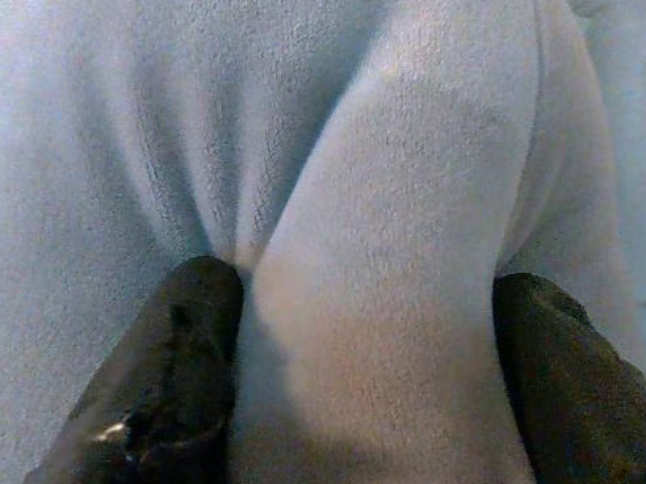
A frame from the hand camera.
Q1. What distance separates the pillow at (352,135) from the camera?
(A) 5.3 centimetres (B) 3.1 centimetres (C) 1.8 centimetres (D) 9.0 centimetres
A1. (D) 9.0 centimetres

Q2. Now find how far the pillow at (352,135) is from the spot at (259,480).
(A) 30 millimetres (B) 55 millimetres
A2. (B) 55 millimetres

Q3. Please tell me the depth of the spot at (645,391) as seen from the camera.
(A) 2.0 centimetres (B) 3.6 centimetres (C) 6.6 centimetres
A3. (C) 6.6 centimetres

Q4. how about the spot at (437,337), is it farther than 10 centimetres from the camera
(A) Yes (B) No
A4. (B) No

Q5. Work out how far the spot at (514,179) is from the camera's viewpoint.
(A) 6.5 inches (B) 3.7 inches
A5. (B) 3.7 inches

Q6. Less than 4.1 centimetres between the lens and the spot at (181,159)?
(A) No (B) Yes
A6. (A) No

